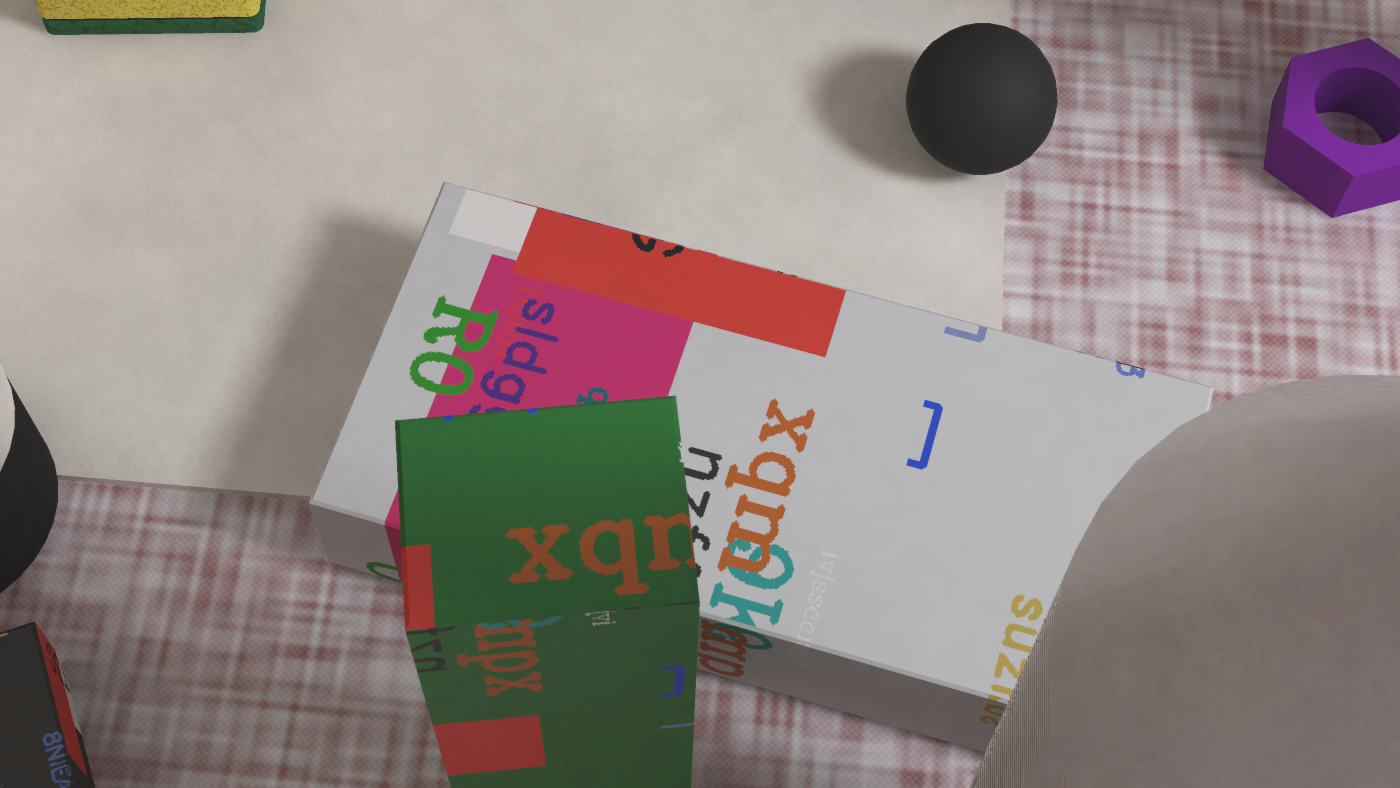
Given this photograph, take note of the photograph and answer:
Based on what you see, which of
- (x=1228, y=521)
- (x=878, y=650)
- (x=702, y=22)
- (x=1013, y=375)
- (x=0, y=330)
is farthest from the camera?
(x=702, y=22)

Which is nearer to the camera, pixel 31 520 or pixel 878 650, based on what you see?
pixel 878 650

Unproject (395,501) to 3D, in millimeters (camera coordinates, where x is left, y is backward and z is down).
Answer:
(68, -481, 24)

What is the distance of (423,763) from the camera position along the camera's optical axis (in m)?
0.494

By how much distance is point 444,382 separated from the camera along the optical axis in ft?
1.624

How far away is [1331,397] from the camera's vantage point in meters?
0.251

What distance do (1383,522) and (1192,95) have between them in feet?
1.252

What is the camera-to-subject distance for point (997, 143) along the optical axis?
0.539 m

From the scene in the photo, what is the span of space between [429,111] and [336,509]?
13.6cm

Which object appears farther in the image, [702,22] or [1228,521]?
[702,22]

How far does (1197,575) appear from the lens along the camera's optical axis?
0.242 meters

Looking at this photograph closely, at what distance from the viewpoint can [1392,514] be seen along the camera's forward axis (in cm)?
21.7

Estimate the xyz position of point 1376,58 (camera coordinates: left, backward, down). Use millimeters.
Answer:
(-177, -563, -88)

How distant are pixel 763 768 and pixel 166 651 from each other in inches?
5.60

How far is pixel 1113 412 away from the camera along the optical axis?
1.623 feet

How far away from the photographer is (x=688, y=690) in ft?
1.146

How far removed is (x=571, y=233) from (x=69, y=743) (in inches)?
6.41
